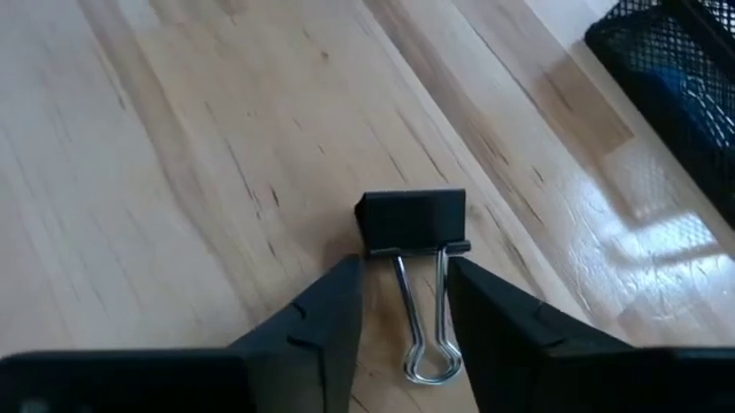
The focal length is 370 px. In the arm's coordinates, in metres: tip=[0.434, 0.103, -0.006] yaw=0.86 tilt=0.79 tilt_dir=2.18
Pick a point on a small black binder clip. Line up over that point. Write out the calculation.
Small black binder clip: pixel (415, 224)
Where the gripper would land: (411, 269)
Offset right in the image ≈ -0.002 m
Offset up in the image ≈ 0.010 m
Image right, in the arm's axes = (cos(yaw), sin(yaw)) = (cos(0.86), sin(0.86)) = (0.652, 0.758)
Image up, in the arm's axes = (-sin(yaw), cos(yaw)) = (-0.758, 0.652)
Move = offset right × image right + offset up × image up = -0.002 × (0.652, 0.758) + 0.010 × (-0.758, 0.652) = (-0.009, 0.005) m
Goal = tip + move = (0.434, 0.103) + (-0.009, 0.005) = (0.425, 0.108) m
Length of the move = √((-0.009)² + 0.005²) = 0.010 m
Lined up to begin with (within 0.02 m)? 0.010 < 0.02, so yes
